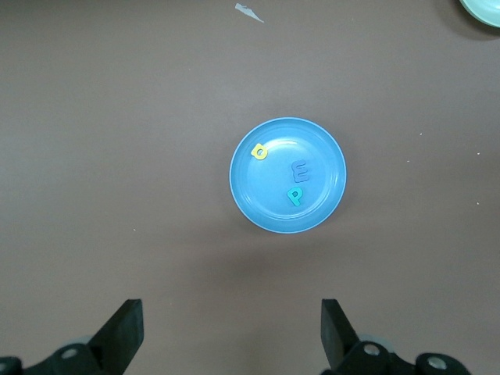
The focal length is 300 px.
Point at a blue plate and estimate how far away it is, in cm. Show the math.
Location: (287, 171)
Endpoints: (246, 216), (329, 133)
Size in the image = √((329 − 246)² + (216 − 133)²) = 117 px
True size ≈ 19.8 cm
Depth = focal length × true size / size in the image = 300 × 19.8 / 117 = 50.8 cm
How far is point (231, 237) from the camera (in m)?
0.55
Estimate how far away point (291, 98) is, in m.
0.52
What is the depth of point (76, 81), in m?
0.52
